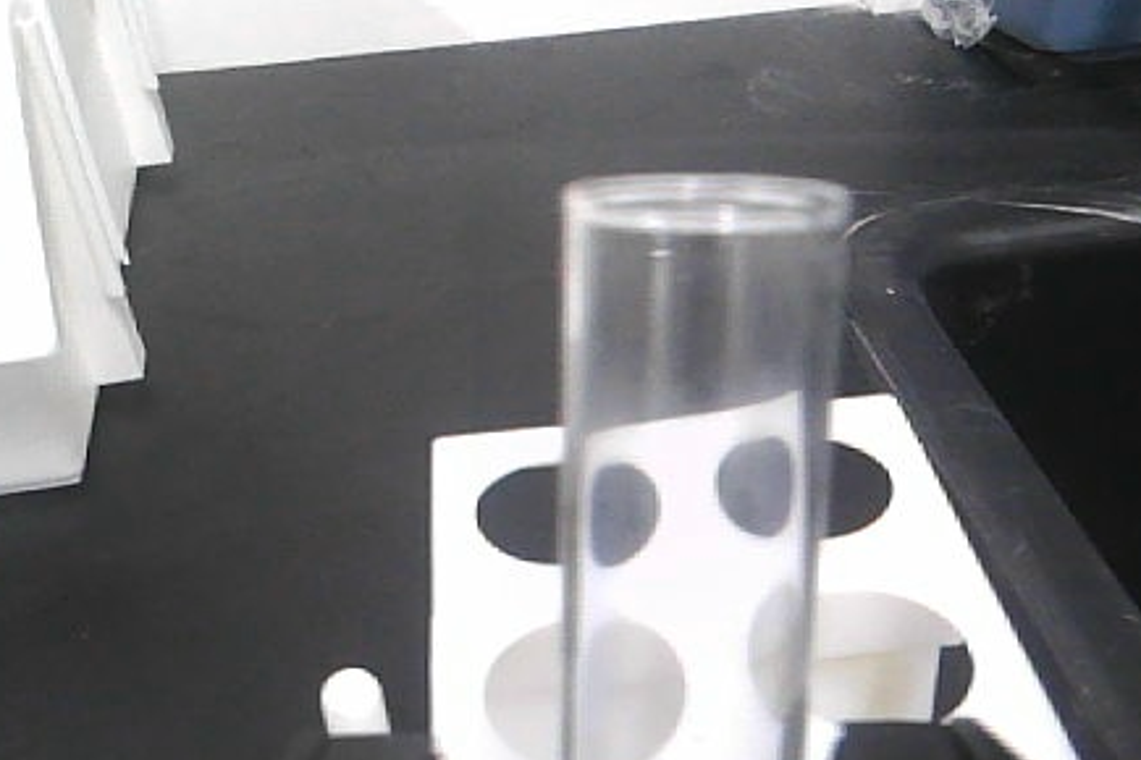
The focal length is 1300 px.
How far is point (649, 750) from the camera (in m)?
0.102
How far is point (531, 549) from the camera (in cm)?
16.9
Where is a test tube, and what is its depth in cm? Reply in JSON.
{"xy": [701, 279], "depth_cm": 9.1}
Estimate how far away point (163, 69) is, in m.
0.540
